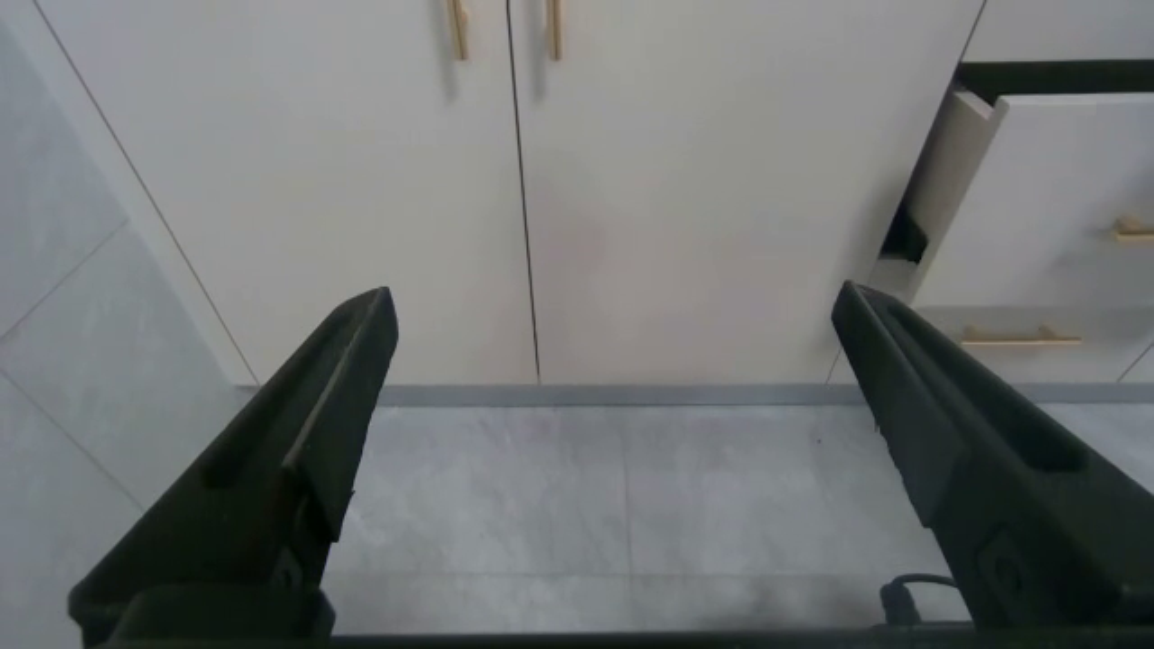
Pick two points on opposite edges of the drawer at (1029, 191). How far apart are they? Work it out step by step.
Real size ≈ 25.4 cm
Edges: (1029, 65), (1029, 305)
Apparent size = 305 − 65 = 240 px
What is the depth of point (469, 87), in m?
0.543
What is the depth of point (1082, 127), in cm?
51.1
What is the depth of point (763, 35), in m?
0.516
